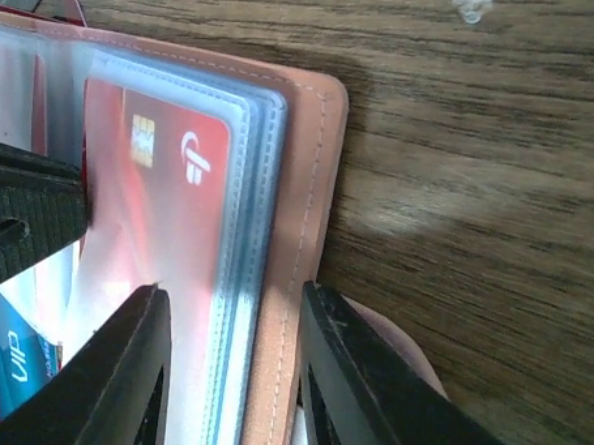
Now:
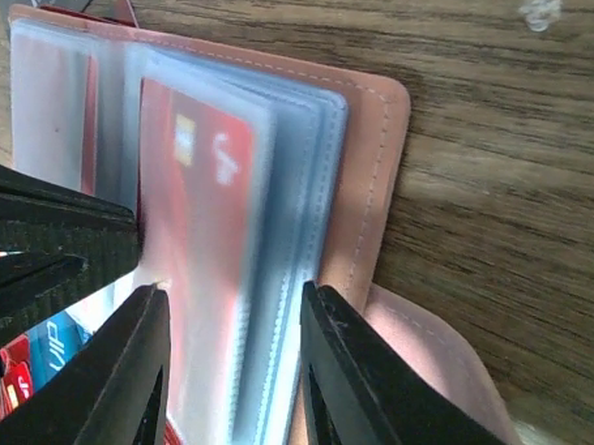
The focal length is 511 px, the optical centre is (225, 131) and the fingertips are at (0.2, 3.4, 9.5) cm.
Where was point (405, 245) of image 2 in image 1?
[350, 245]
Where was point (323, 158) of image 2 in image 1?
[264, 157]
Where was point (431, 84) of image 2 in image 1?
[371, 79]
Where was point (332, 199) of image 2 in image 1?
[274, 200]
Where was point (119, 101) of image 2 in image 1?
[68, 102]
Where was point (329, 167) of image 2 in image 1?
[269, 169]
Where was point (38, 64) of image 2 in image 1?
out of view
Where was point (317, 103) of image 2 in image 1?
[257, 102]
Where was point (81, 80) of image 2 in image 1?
[28, 81]
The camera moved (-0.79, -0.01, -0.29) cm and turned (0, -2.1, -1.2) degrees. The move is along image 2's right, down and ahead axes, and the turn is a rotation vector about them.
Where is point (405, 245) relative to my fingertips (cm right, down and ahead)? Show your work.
In image 1: (350, 245)
Lens distortion: small
Corrected for the turn = (350, 245) rotated by (0, 2.1, 1.2) degrees = (368, 249)
Disparity in x = 368 - 405 = -37 px
Pixels from centre = 368 - 225 = 143 px
Depth = (focal length * move right - pixels from centre * move ahead) / disparity = (511 * (-0.79) - 143 * (-0.29)) / (-37) = (-403.69 - (-41.47)) / (-37) = -362.22 / (-37) = 9.8 cm
Right of the camera = (x - centre x) * depth / focal length = (405 - 225) * 9.8 / 511 = 3.5 cm
Down from the camera = (y - centre y) * depth / focal length = (245 - 131) * 9.8 / 511 = 2.2 cm
From the fingertips = (right, down, depth) - fingertips = (3.5, 2.2, 9.8) - (0.2, 3.4, 9.5) = (3.3, -1.2, 0.3) cm
Between the fingers? maybe
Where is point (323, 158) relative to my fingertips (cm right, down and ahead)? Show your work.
In image 1: (264, 157)
Lens distortion: small
Corrected for the turn = (264, 157) rotated by (0, 2.1, 1.2) degrees = (282, 158)
Disparity in x = 282 - 323 = -41 px
Pixels from centre = 282 - 225 = 57 px
Depth = (focal length * move right - pixels from centre * move ahead) / disparity = (511 * (-0.79) - 57 * (-0.29)) / (-41) = (-403.69 - (-16.53)) / (-41) = -387.16 / (-41) = 9.4 cm
Right of the camera = (x - centre x) * depth / focal length = (323 - 225) * 9.4 / 511 = 1.8 cm
Down from the camera = (y - centre y) * depth / focal length = (158 - 131) * 9.4 / 511 = 0.5 cm
From the fingertips = (right, down, depth) - fingertips = (1.8, 0.5, 9.4) - (0.2, 3.4, 9.5) = (1.6, -2.9, -0.1) cm
Between the fingers? no
